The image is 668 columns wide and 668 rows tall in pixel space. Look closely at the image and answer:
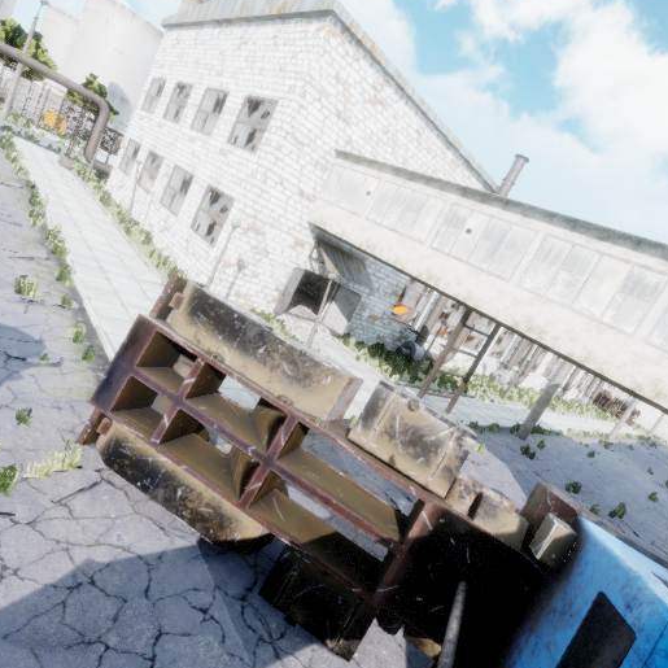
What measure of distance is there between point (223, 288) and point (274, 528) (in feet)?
42.1

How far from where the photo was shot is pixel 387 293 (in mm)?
22405

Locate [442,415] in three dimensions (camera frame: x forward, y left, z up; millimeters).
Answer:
(5088, -1373, -1018)

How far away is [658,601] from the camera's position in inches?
107

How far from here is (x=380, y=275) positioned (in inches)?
845

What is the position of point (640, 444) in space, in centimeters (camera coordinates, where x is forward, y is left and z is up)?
(4478, -3497, -1256)

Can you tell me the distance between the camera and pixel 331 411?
5.65 m

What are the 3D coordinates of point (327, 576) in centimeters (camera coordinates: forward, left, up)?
(515, 6, -300)

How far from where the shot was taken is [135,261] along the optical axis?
16.9 m

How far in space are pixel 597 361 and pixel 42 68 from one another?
34509mm

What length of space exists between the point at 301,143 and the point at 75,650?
1556cm

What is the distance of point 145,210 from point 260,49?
10283 millimetres

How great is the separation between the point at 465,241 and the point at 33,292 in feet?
68.8

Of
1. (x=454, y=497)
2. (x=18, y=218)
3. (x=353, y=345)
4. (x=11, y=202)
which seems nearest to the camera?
(x=454, y=497)

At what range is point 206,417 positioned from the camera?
5.51 m

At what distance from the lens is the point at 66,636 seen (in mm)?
4085

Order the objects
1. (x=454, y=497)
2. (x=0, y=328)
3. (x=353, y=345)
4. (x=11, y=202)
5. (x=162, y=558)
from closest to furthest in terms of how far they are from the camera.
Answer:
(x=454, y=497)
(x=162, y=558)
(x=0, y=328)
(x=11, y=202)
(x=353, y=345)

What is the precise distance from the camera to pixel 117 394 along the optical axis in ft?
19.2

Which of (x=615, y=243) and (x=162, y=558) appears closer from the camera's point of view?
(x=162, y=558)

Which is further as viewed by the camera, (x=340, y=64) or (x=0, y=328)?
(x=340, y=64)

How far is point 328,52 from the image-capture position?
1479 cm

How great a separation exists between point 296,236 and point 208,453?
503 inches

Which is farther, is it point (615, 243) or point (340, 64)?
point (340, 64)
